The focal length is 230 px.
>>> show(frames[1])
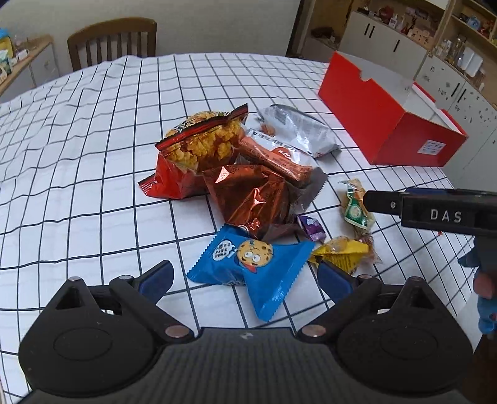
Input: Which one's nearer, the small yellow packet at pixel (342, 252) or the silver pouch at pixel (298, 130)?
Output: small yellow packet
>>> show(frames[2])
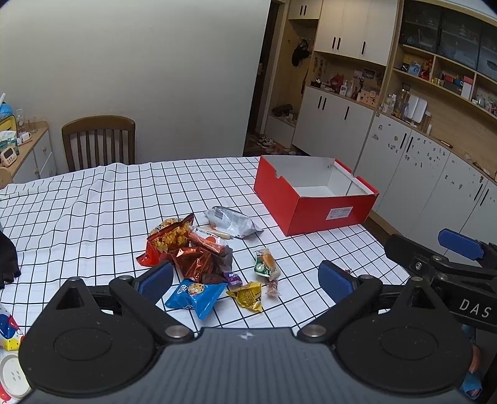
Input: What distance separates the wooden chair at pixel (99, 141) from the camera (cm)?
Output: 108.4
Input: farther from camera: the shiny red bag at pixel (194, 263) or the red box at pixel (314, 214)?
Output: red box
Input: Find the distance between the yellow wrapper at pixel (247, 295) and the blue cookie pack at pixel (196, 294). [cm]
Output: 8.5
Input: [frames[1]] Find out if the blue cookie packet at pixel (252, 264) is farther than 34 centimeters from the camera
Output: No
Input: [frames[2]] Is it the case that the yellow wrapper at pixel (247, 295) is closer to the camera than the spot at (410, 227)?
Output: Yes
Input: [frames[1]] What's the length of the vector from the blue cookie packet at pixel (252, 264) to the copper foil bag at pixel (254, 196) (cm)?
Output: 5.9
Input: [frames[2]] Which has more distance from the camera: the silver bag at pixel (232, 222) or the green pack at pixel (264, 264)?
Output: silver bag
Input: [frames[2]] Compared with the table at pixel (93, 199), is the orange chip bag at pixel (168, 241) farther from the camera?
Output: No
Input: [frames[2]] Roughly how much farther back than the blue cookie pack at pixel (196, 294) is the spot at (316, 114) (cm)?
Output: 211.3
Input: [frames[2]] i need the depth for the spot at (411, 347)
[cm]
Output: 4.3
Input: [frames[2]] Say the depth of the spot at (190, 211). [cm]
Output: 54.8
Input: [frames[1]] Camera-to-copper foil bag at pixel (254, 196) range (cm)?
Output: 19.3
